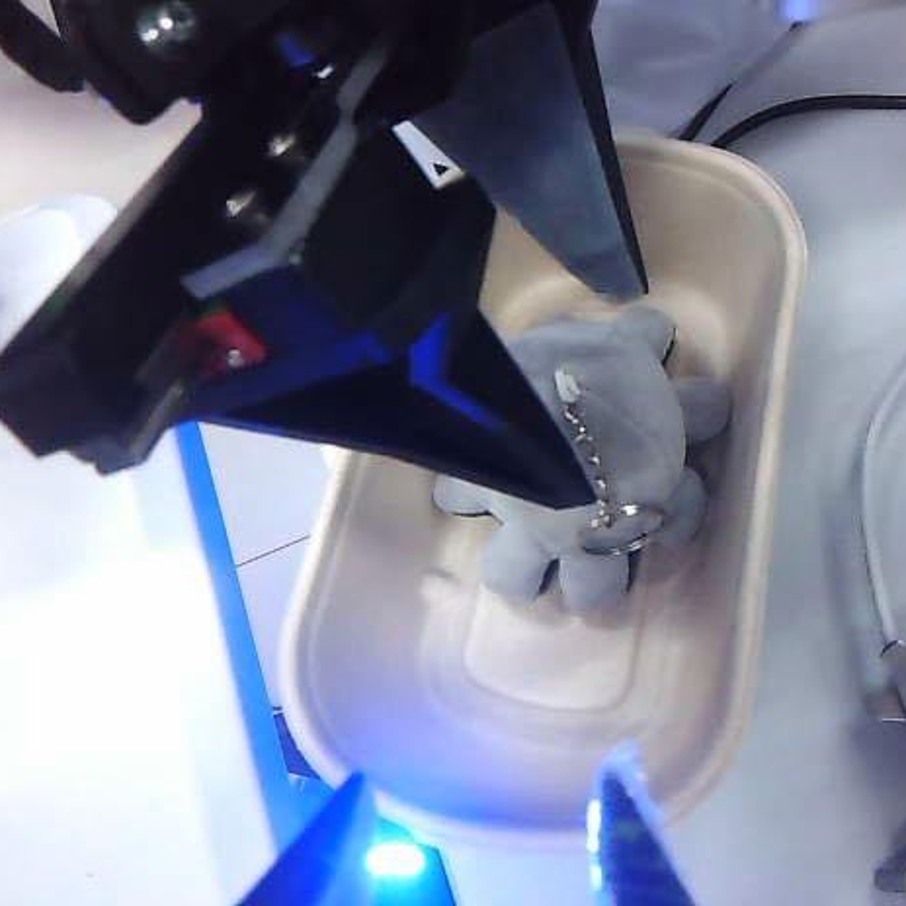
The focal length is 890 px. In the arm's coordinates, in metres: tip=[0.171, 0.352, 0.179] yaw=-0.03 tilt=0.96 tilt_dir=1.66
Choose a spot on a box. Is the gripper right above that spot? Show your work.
Box: at (760, 553)
Going straight down, the gripper lands at: (631, 803)
Offset right in the image ≈ 0.035 m
Offset up in the image ≈ 0.052 m
Image right, in the arm's axes = (cos(yaw), sin(yaw)) = (cos(-0.03), sin(-0.03)) = (1.000, -0.030)
Image up, in the arm's axes = (-sin(yaw), cos(yaw)) = (0.030, 1.000)
Move = offset right × image right + offset up × image up = 0.035 × (1.000, -0.030) + 0.052 × (0.030, 1.000) = (0.037, 0.051) m
New position = tip + move = (0.171, 0.352) + (0.037, 0.051) = (0.208, 0.403) m
Length of the move = √(0.037² + 0.051²) = 0.063 m
Lined up (within 0.02 m)? 0.063 ≥ 0.02, so no
